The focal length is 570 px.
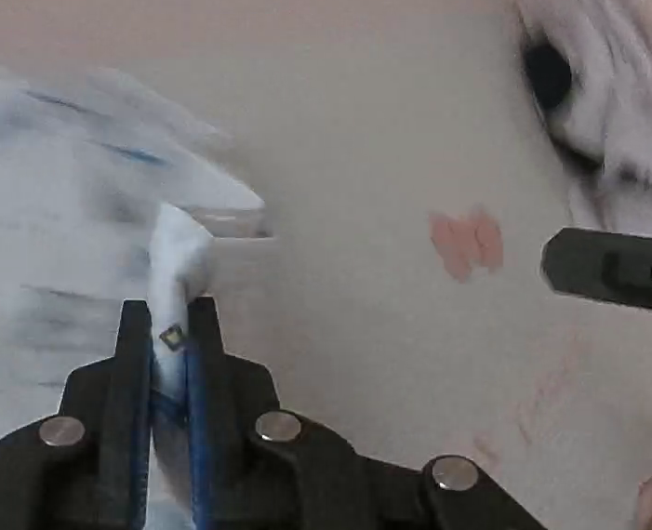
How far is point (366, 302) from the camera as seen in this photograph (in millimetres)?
278

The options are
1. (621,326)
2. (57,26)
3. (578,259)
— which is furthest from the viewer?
(621,326)

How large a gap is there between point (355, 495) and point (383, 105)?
11.19 inches

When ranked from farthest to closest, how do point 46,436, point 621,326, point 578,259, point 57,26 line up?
point 621,326 → point 57,26 → point 578,259 → point 46,436

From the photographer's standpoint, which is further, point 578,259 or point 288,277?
point 288,277

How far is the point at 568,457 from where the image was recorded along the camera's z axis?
1.022 feet

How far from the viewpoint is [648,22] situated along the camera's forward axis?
33.3 cm

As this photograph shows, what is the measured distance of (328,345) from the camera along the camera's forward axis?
260mm

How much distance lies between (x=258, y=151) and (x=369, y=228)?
69 millimetres

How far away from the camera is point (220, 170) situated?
0.853 ft

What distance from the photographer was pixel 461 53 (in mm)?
399

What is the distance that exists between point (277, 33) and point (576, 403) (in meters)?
0.289

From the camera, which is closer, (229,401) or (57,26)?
(229,401)

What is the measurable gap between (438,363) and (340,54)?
188 millimetres

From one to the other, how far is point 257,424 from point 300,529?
0.072 ft

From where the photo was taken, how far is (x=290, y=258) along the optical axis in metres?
0.266

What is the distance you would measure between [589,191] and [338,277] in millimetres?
225

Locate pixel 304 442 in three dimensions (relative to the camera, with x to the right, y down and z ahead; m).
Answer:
(-0.002, 0.029, 0.090)

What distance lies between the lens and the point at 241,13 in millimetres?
308

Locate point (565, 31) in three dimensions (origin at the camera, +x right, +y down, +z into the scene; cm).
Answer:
(18.4, -15.6, 36.7)

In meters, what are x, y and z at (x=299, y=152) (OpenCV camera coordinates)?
(-0.013, -0.057, 0.290)

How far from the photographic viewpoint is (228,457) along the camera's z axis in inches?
3.40

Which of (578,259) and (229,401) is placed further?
(578,259)
